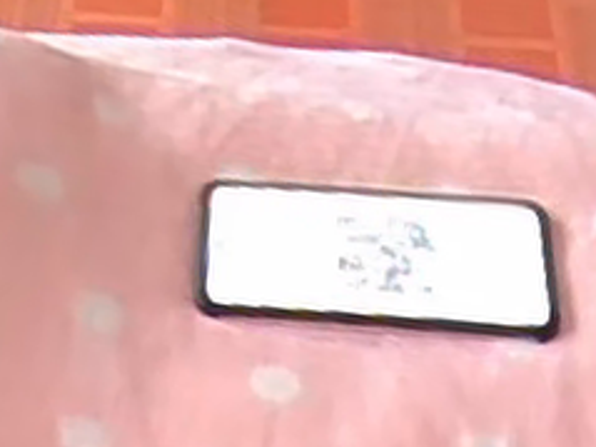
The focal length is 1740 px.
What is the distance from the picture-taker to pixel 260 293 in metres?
0.799

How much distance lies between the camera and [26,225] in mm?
785

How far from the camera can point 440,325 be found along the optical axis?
79.6 cm

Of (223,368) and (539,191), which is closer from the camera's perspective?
(223,368)

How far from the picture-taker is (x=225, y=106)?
2.918ft

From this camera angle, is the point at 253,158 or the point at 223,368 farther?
the point at 253,158

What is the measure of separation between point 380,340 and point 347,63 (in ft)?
0.674

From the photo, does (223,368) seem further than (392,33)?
No

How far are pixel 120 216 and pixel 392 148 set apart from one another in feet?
0.473

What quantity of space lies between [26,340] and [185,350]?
7.3cm

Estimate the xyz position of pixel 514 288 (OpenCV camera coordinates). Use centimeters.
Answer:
(9.8, 3.0, 81.2)

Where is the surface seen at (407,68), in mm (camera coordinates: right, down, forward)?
(58, -82, 939)

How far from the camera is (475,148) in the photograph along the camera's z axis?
0.877m

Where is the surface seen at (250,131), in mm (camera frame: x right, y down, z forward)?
(-24, -46, 871)

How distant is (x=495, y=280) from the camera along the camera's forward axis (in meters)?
0.813

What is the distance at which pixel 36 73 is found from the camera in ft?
2.804

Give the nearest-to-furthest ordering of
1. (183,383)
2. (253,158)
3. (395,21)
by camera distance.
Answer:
(183,383) → (253,158) → (395,21)

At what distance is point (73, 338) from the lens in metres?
0.757

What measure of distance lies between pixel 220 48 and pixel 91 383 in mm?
259

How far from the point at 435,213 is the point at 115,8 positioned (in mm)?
988

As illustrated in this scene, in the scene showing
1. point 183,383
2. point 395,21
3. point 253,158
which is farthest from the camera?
point 395,21

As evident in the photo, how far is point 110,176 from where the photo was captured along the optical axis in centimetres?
82.8

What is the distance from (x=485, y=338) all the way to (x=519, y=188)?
9.7cm
